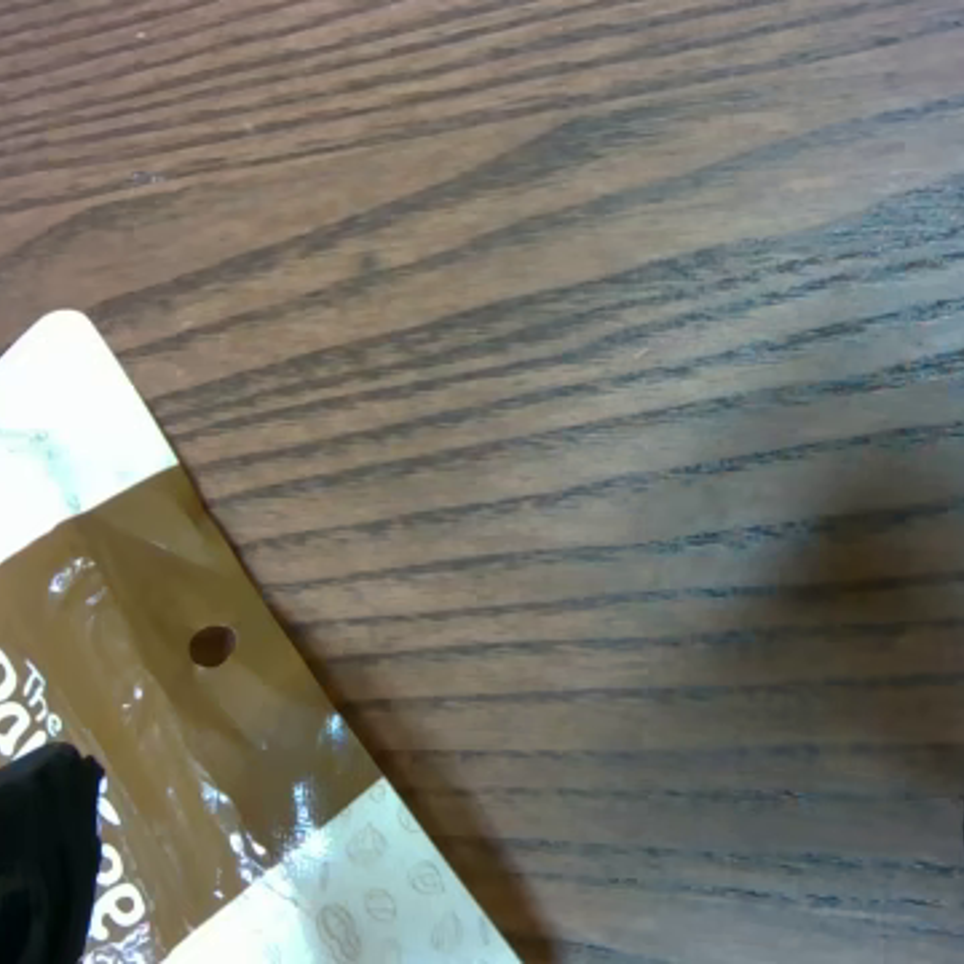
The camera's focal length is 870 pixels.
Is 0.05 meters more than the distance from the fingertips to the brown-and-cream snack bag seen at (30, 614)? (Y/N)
N

